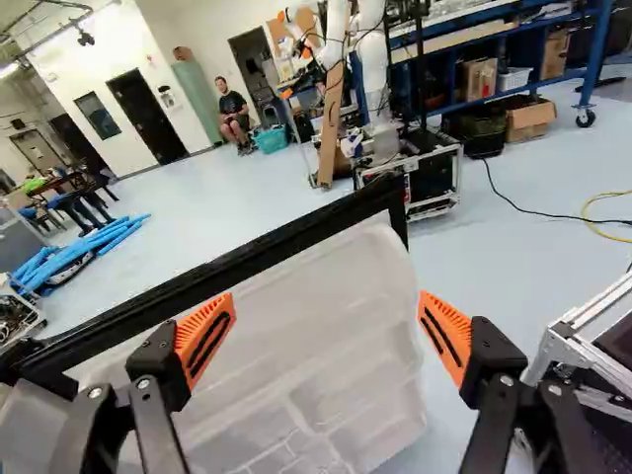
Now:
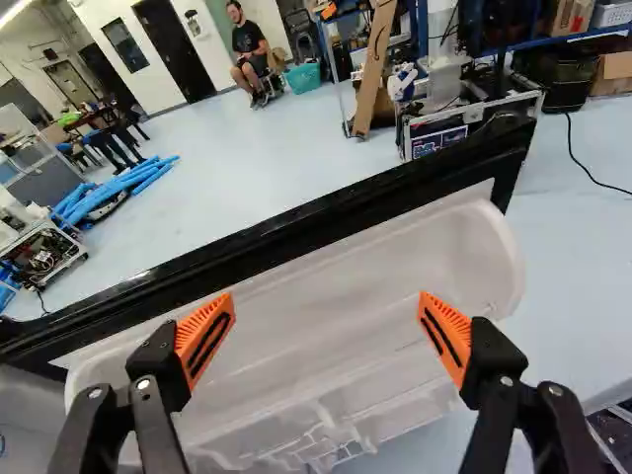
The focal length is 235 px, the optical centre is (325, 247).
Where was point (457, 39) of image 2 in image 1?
[390, 111]
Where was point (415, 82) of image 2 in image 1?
[362, 143]
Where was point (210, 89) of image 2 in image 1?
[182, 152]
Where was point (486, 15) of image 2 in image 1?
[413, 89]
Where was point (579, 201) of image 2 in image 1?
[509, 226]
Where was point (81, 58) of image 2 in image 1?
[51, 127]
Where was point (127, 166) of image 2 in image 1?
[95, 227]
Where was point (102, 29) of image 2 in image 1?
[74, 101]
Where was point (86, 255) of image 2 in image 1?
[45, 321]
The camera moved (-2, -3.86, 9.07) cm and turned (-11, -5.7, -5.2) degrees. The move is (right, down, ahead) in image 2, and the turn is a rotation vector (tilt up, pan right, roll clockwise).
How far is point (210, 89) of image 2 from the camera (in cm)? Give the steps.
In image 1: (182, 152)
Lens distortion: small
Corrected for the turn = (182, 152) rotated by (11, 5.7, 5.2) degrees = (211, 89)
Disparity in x = 211 - 210 = 1 px, too small to triangulate
Depth ≈ 576.2 cm
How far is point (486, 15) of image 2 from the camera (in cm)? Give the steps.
In image 1: (413, 89)
Lens distortion: too large to triangulate
Depth ≈ 148.7 cm
